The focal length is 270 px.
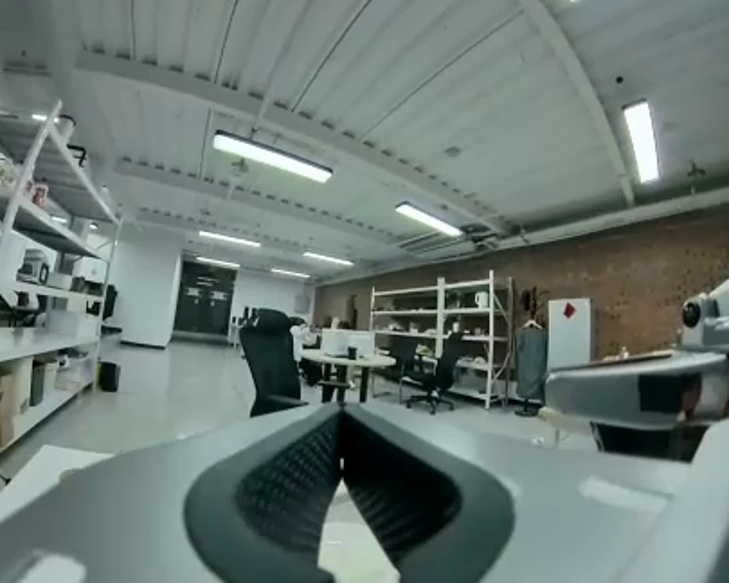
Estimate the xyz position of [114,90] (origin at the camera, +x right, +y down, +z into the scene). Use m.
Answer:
(-2.195, -1.764, 1.449)

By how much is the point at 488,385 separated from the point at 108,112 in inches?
214.32

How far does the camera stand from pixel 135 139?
2.160 meters

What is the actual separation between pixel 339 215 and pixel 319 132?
201.1 centimetres

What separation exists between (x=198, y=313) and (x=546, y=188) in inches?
237.04

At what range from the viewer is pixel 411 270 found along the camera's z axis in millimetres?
5150

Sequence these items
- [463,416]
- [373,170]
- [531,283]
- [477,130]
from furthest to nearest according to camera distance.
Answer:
[531,283], [463,416], [373,170], [477,130]

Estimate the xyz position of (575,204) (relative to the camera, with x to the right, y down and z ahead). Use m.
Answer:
(2.749, -1.082, 2.963)

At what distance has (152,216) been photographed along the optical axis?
161.43 inches

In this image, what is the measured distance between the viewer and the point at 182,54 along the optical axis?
128.8 cm

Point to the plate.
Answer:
(364, 573)

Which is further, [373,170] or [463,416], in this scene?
[463,416]

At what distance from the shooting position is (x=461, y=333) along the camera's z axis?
12.801 feet

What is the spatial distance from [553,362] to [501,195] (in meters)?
2.075

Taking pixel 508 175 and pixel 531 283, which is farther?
pixel 531 283

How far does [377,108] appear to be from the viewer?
1936mm

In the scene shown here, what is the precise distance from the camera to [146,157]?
8.244 feet

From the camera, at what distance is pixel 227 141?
73.96 inches
